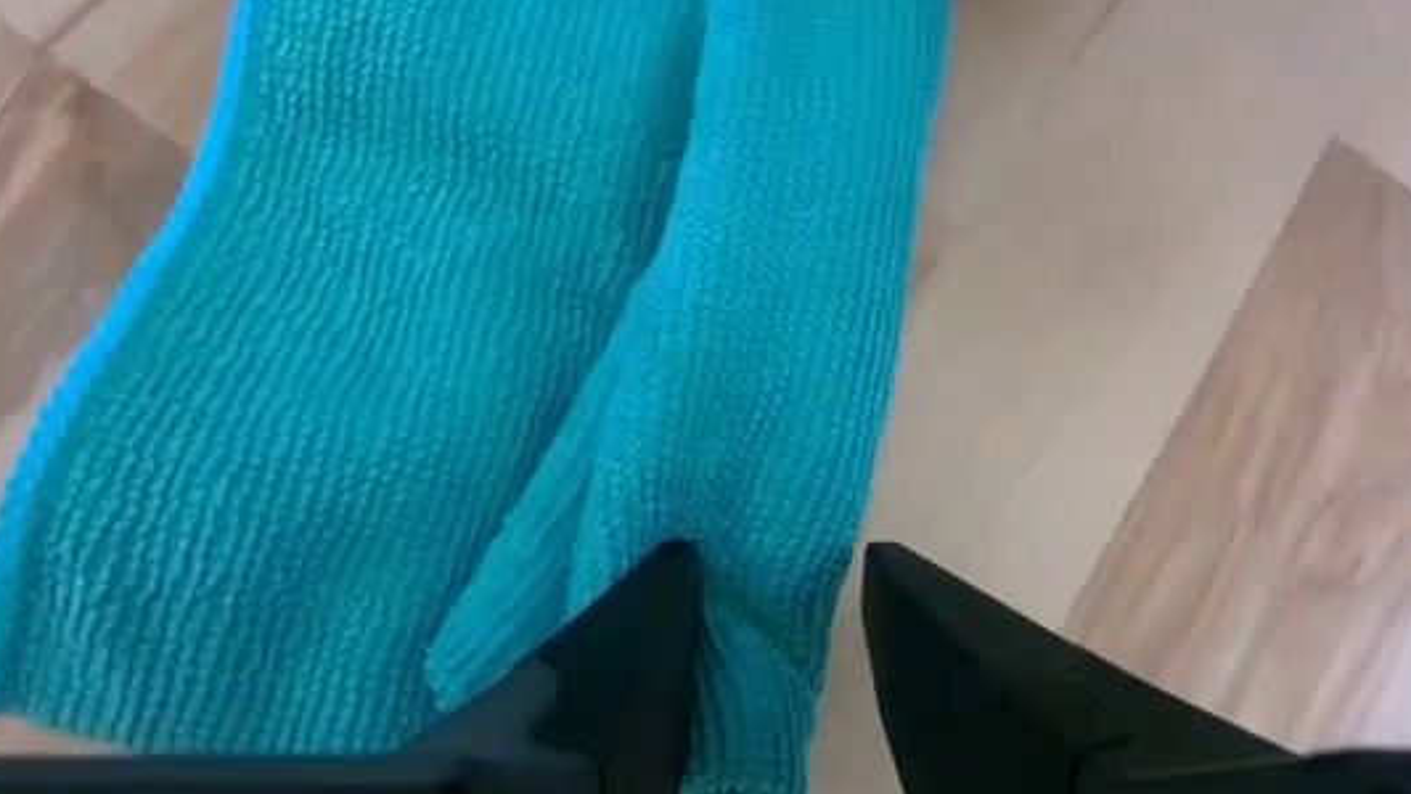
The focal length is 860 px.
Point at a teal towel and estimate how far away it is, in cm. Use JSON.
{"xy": [485, 355], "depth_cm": 10.9}
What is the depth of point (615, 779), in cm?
6.0
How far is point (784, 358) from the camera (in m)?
0.107
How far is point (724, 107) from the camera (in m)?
0.110
